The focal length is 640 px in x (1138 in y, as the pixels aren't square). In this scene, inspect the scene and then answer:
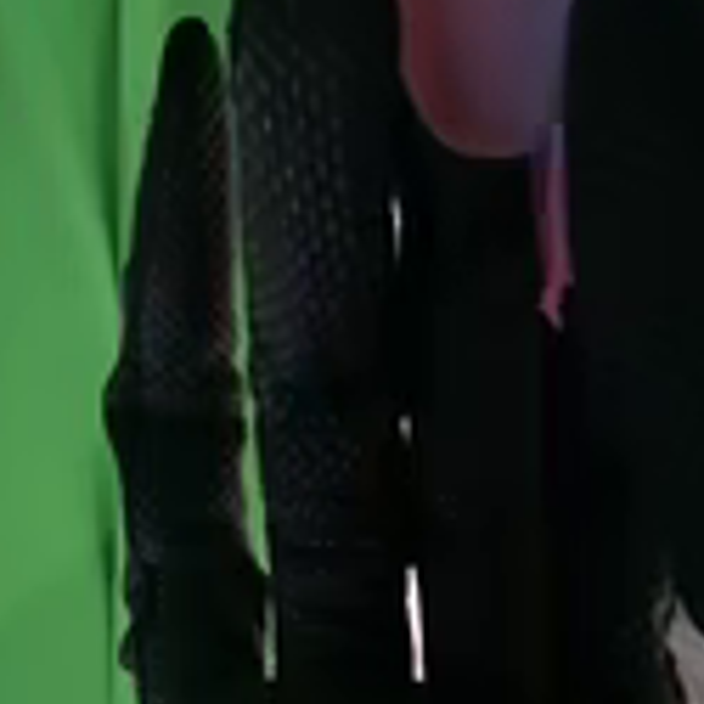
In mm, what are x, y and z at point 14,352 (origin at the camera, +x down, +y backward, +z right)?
(1, -1109, -567)

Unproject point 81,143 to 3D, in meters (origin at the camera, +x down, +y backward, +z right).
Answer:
(-0.207, -1.167, -0.477)

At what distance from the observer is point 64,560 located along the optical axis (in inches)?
47.42

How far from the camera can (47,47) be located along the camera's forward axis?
1109 mm

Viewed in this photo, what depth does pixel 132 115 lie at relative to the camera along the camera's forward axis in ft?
4.090

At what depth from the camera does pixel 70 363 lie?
46.66 inches

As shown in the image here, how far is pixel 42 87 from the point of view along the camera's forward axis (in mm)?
1104

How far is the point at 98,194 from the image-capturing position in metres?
1.199

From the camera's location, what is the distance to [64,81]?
113.3 centimetres

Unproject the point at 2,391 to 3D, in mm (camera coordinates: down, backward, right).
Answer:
(38, -1102, -583)

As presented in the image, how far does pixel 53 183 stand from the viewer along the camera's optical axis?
44.51 inches

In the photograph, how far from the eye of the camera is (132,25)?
48.61 inches
